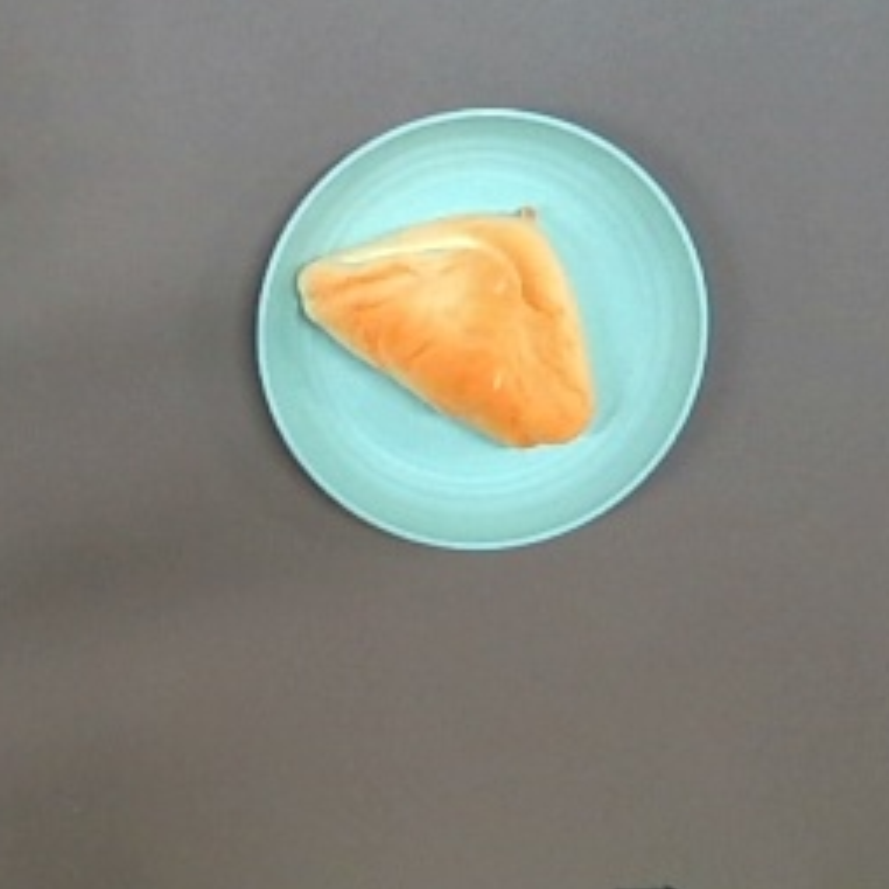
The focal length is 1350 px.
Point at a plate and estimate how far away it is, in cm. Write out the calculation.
Pixel: (404, 467)
Endpoints: (260, 329), (705, 329)
Size in the image = 705 - 260 = 445 px
Actual size: about 19.9 cm
Depth = focal length * actual size / size in the image = 1350 * 19.9 / 445 = 60.4 cm
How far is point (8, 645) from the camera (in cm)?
66.5
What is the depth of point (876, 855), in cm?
68.2
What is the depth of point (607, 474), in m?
0.620
